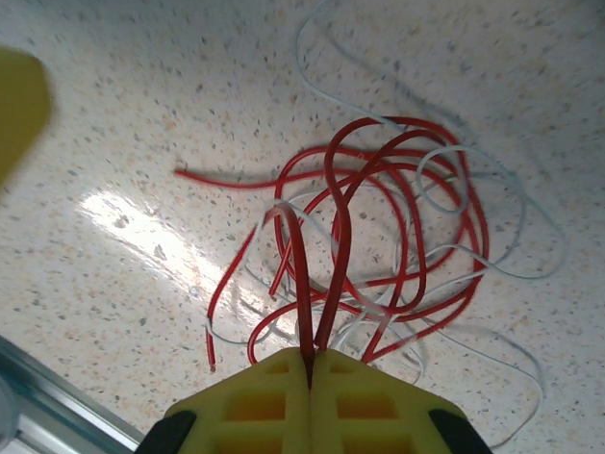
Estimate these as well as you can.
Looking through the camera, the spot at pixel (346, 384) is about 3 in away.
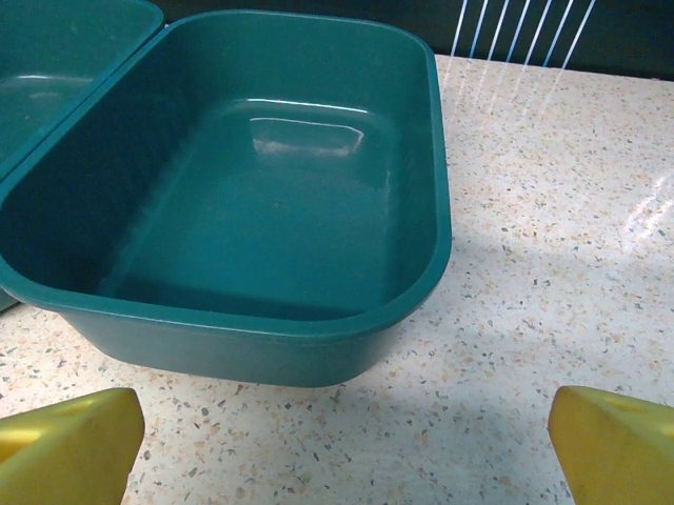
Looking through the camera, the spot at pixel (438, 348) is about 7 in away.
